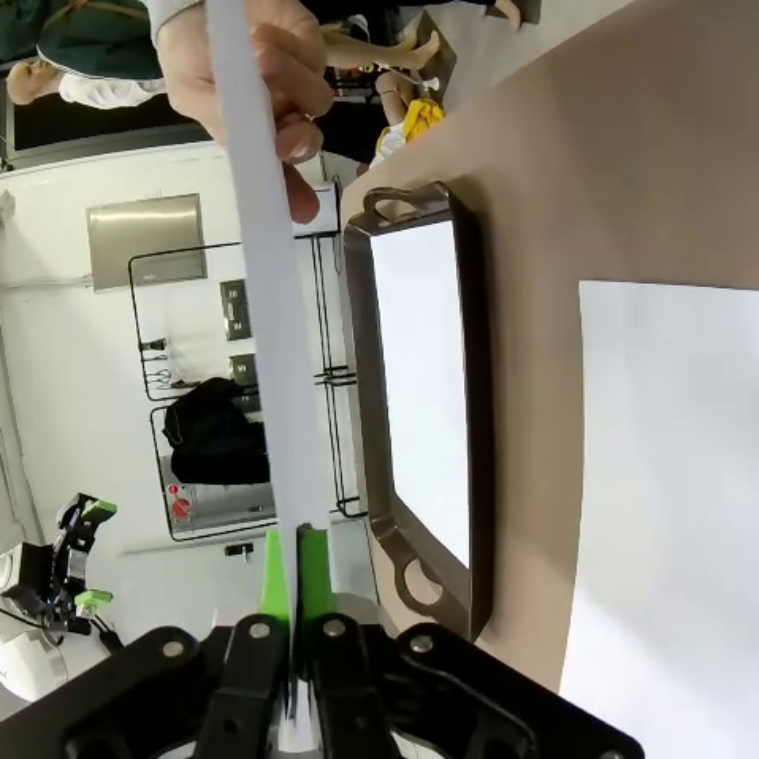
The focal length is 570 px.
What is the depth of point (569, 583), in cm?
32.7
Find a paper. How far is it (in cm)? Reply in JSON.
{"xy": [415, 259], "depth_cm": 49.5}
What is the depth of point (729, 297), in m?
0.181
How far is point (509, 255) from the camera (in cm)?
35.2
